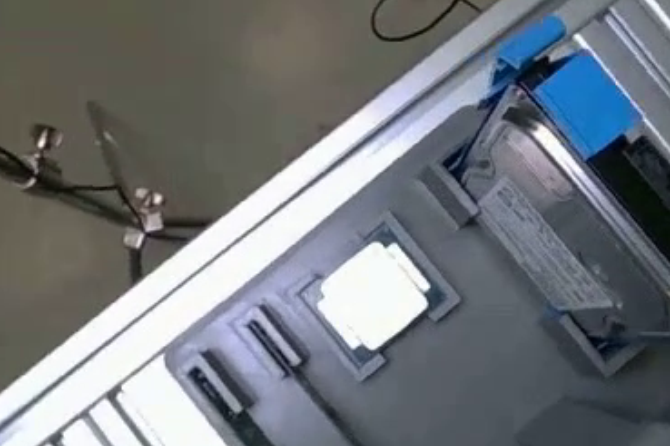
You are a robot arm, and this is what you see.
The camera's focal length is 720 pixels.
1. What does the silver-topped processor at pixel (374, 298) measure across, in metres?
It's about 0.048 m across.
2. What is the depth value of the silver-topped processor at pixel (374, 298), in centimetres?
Roughly 34.4 cm from the viewpoint.
